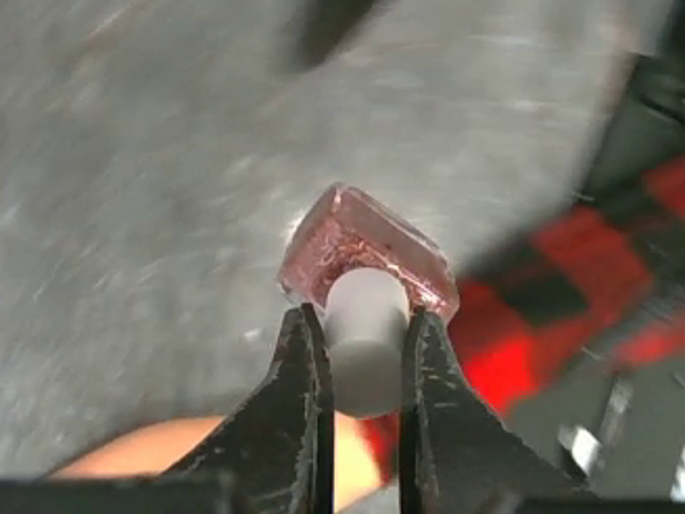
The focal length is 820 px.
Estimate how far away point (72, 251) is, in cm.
37.0
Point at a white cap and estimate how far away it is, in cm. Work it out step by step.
Location: (368, 301)
Endpoints: (366, 268), (366, 416)
Size in the image = 416 − 268 = 148 px
Real size ≈ 2.9 cm
Depth = focal length × real size / size in the image = 820 × 2.9 / 148 = 16.1 cm
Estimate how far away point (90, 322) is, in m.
0.368
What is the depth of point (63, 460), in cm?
35.8
